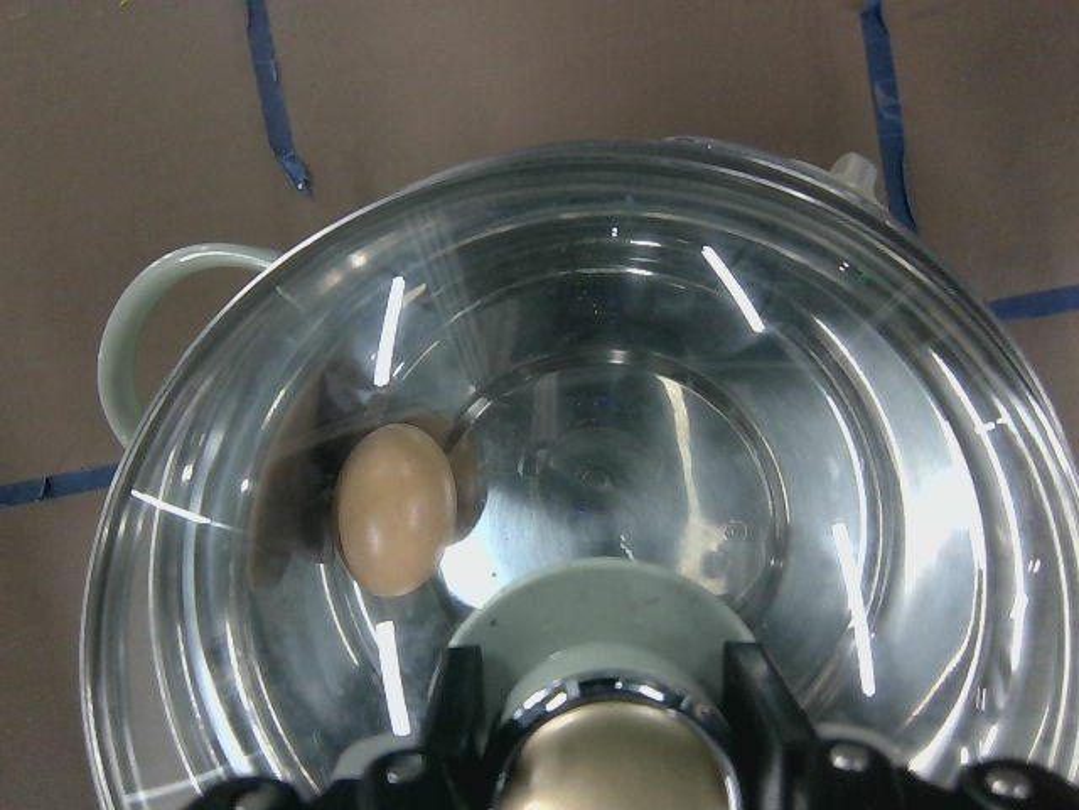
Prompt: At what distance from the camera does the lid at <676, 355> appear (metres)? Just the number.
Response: 0.276

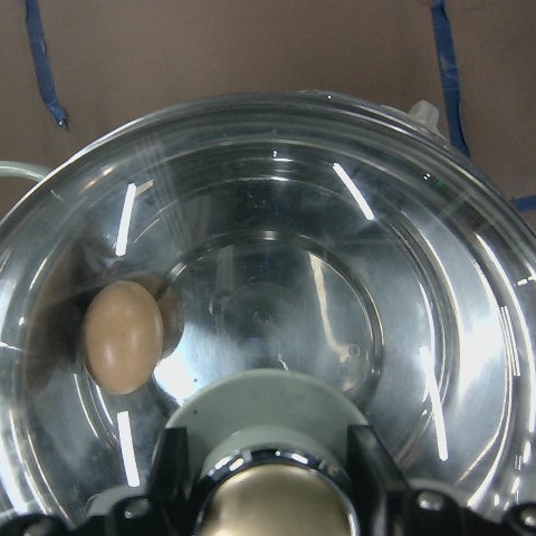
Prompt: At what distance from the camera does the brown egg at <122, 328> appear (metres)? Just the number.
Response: 0.260

